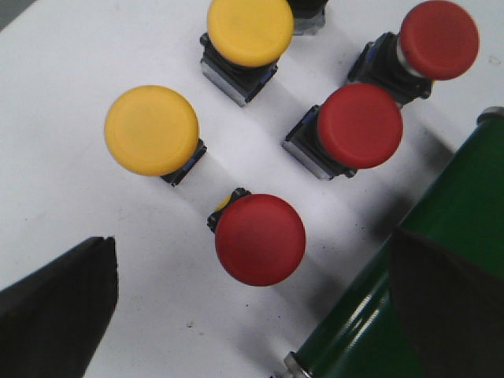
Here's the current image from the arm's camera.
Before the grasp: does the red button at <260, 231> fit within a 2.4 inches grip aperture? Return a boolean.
True
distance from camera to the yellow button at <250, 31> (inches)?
7 inches from the camera.
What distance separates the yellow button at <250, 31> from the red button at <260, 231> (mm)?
Close to 85 millimetres.
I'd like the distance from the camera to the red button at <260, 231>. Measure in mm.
The camera is 161 millimetres from the red button at <260, 231>.
